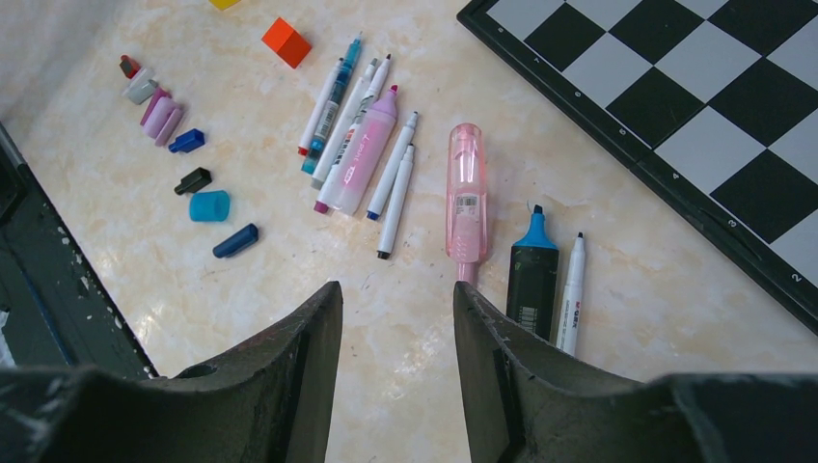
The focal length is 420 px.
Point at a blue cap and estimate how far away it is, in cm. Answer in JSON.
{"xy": [208, 203], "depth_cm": 34.6}
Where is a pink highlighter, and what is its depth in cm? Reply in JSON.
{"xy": [467, 227], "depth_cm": 26.4}
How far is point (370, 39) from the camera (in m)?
0.339
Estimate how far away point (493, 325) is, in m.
0.102
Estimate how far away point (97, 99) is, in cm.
45.6
